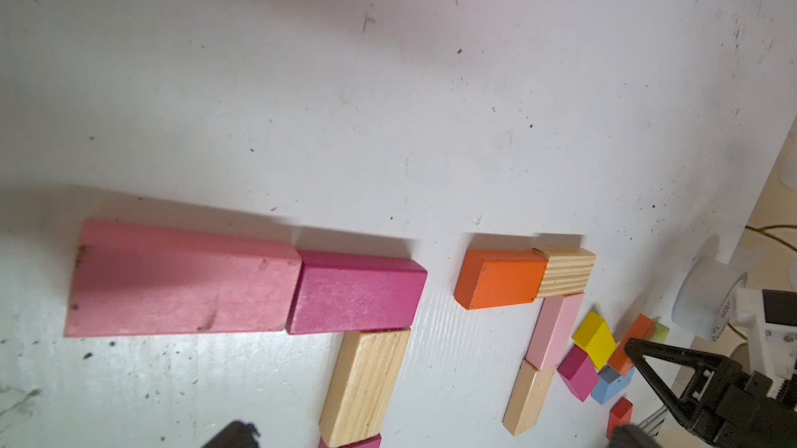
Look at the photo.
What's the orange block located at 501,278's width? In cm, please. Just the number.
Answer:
3.2
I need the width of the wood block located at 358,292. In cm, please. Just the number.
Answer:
3.1
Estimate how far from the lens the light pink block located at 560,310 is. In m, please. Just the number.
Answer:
0.269
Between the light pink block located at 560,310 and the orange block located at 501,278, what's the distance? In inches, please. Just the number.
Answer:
3.3
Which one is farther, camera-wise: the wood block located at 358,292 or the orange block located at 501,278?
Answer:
orange block
